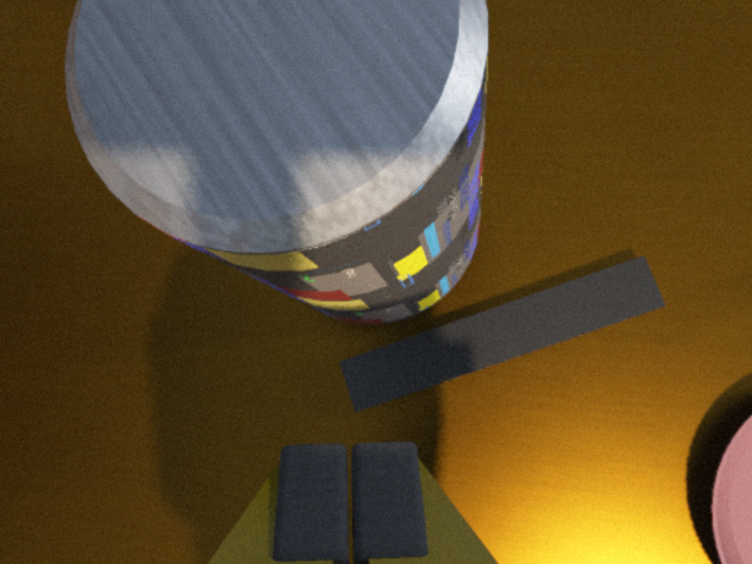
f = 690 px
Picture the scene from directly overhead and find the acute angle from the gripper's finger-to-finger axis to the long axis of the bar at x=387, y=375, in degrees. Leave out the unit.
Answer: 17
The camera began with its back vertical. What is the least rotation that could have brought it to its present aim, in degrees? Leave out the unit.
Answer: 78
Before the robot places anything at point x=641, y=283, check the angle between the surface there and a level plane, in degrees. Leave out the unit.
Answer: 0
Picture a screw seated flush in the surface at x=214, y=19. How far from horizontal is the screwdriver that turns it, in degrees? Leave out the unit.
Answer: 90
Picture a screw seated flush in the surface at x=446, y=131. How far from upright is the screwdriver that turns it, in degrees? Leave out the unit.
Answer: 45
